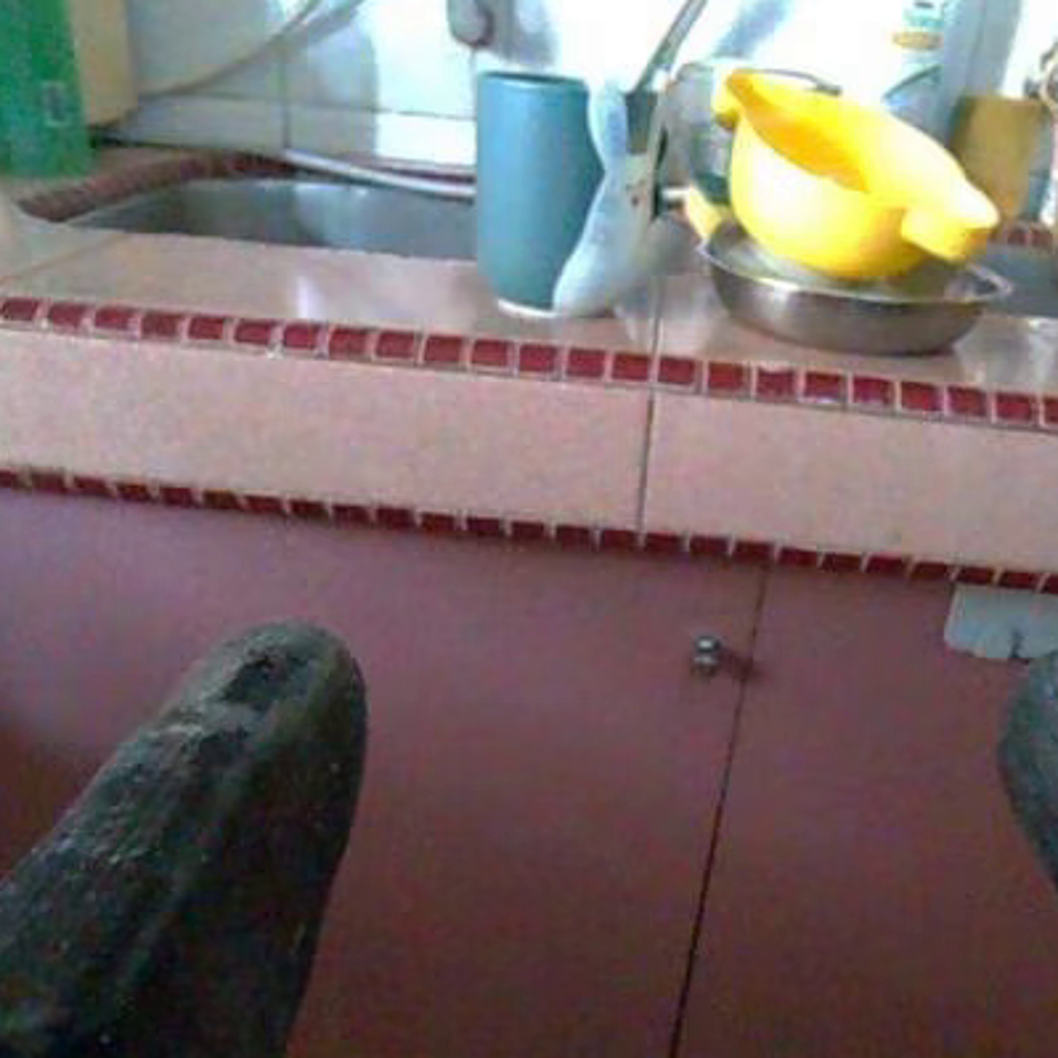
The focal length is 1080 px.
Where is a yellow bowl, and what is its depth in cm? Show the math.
Pixel: (836, 189)
Opposite edges: (732, 156), (990, 231)
Span in pixels = sqrt((990 - 732)**2 + (231 - 156)**2) = 269 px
True span ~ 11.6 cm
Distance from the camera = focal length * true span / span in pixels = 1080 * 11.6 / 269 = 46.6 cm
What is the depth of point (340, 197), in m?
0.852
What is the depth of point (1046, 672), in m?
0.100
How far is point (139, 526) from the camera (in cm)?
53.2
